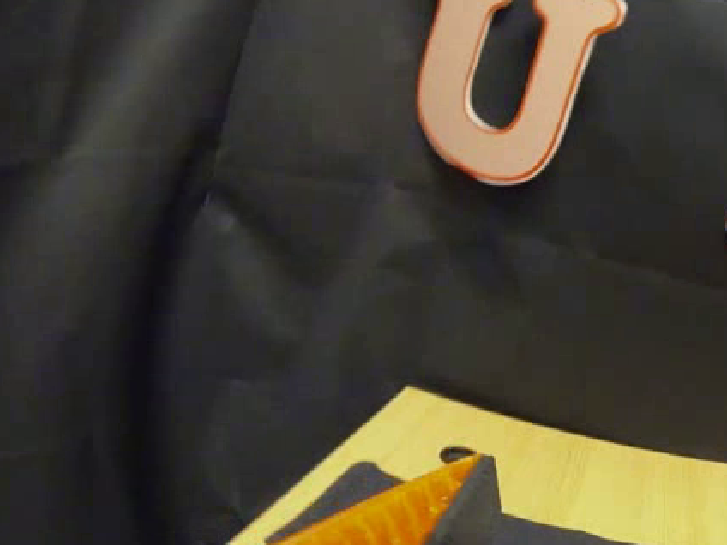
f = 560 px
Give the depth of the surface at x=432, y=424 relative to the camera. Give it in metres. 0.894 m.
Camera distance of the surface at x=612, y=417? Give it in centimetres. 76.9 cm.
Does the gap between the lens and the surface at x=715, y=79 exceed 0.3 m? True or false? True.
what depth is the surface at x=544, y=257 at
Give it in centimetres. 74.0 cm.
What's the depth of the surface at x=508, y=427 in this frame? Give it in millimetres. 891 mm.
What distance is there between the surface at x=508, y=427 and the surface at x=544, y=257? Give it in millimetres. 361 mm.
